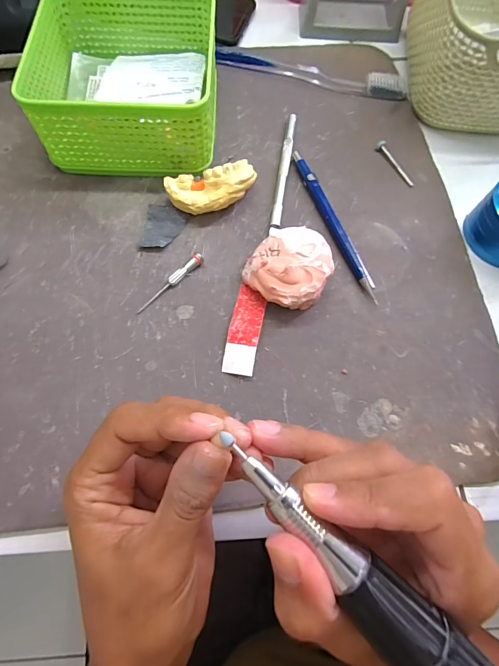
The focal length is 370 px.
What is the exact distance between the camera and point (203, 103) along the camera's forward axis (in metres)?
0.24

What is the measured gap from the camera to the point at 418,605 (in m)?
0.13

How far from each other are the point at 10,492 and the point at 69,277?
13.8cm

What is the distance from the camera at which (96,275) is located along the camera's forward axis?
257mm

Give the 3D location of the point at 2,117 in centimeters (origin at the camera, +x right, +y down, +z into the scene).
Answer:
(-20.6, -17.9, 29.5)

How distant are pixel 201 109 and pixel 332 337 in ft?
0.57

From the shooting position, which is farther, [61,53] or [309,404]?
[61,53]

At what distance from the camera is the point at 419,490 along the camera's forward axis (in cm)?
12.7

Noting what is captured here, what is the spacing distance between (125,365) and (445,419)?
0.21 meters

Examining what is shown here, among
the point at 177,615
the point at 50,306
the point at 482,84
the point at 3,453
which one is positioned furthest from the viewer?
the point at 482,84

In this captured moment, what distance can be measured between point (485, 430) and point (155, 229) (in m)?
0.26

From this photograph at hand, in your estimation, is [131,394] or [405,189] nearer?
[131,394]

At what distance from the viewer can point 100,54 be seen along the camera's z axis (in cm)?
31.2

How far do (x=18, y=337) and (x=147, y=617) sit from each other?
18.1 cm

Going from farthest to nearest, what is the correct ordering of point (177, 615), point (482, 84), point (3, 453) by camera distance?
point (482, 84), point (3, 453), point (177, 615)

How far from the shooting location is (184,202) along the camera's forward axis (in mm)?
261

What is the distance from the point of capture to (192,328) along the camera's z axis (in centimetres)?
24.9

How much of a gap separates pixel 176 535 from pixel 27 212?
0.25 metres

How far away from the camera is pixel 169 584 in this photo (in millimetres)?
145

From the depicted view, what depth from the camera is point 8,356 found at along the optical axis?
0.23 metres

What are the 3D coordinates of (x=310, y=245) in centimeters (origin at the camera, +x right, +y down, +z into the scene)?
(4.0, -5.8, 24.3)

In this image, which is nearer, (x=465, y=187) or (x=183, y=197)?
(x=183, y=197)

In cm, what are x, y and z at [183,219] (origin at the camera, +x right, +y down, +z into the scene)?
(-5.0, -8.6, 27.6)
